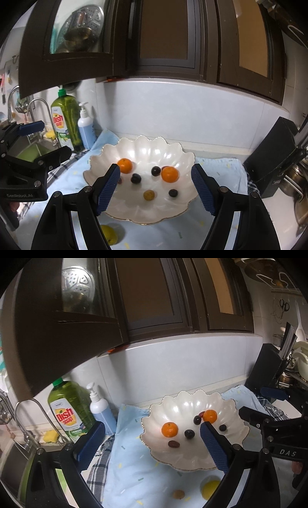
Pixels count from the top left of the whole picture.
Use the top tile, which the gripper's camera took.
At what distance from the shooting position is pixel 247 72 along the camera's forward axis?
0.291m

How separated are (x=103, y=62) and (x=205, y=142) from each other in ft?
1.331

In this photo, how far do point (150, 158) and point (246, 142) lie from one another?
0.355 metres

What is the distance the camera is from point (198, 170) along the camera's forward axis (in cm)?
10.1

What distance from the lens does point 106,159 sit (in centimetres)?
32.2

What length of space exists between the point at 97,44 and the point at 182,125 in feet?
1.293

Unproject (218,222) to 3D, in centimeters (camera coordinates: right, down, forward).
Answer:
(3.4, 5.0, 4.5)

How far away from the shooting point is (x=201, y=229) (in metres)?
0.177

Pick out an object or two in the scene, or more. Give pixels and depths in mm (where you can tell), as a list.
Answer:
- dark reddish fruit (119, 181)
- blue cloth (169, 234): 173 mm
- scalloped bowl (174, 153): 353 mm
- yellow fruit (110, 235)

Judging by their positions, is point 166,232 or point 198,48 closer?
point 166,232

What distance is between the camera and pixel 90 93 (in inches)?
14.82

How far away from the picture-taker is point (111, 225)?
0.181m

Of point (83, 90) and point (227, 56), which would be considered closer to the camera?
point (227, 56)

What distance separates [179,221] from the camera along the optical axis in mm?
200

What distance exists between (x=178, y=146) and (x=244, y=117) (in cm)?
24.6

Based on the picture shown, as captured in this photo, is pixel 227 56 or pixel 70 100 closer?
pixel 227 56

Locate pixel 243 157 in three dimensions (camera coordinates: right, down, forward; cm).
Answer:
(33.2, 9.4, 35.2)

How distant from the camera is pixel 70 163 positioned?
321 mm
